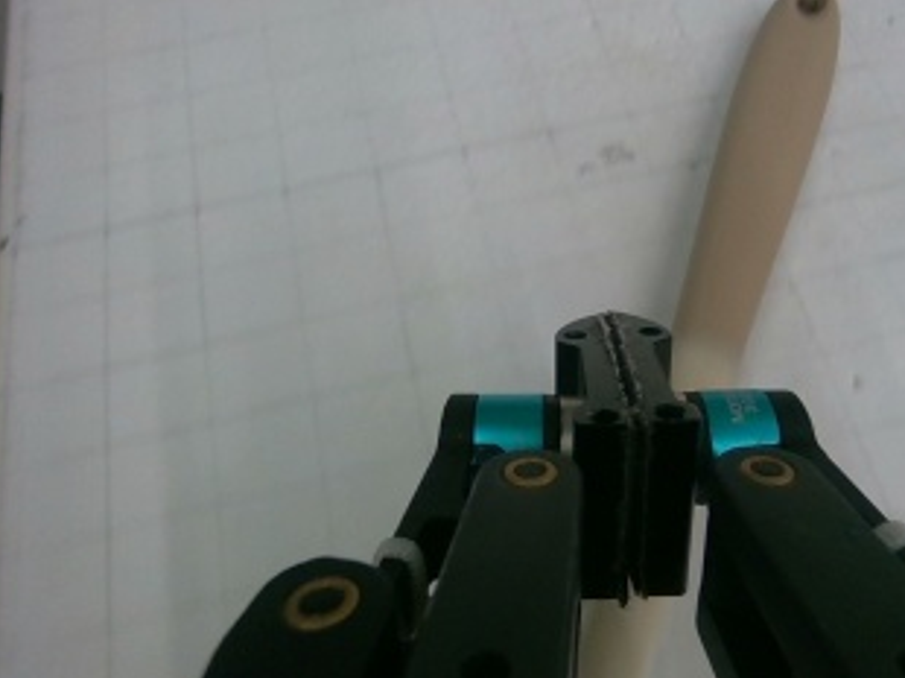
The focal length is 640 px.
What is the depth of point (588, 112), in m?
0.175
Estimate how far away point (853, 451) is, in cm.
14.2
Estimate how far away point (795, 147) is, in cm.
16.7
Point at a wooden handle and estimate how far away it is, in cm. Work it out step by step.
Position in the image: (780, 92)
Edges: (710, 178), (791, 203)
Span in the image = sqrt((791 - 710)^2 + (203 - 178)^2) = 85 px
Real span: about 2.1 cm
Distance from the camera = focal length * real span / span in the image = 640 * 2.1 / 85 = 15.8 cm
